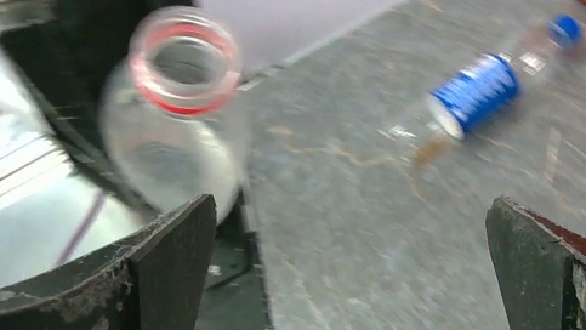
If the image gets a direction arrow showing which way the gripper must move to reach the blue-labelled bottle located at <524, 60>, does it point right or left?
right
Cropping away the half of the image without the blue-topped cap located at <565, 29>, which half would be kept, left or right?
right
